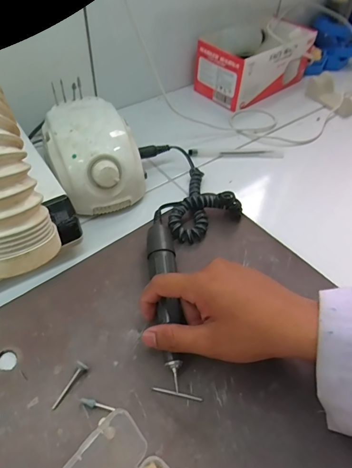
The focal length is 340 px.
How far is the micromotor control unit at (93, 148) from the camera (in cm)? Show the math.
Edge pixels: (77, 99), (109, 212)
Real size ≈ 14.7 cm
Apparent size = √((109 - 77)² + (212 - 99)²) = 117 px
Depth = focal length × real size / apparent size = 340 × 14.7 / 117 = 42.7 cm
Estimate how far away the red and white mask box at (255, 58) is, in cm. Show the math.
Edge pixels: (193, 79), (315, 39)
Real size ≈ 23.0 cm
Apparent size = √((315 - 193)² + (79 - 39)²) = 128 px
Depth = focal length × real size / apparent size = 340 × 23.0 / 128 = 61.1 cm
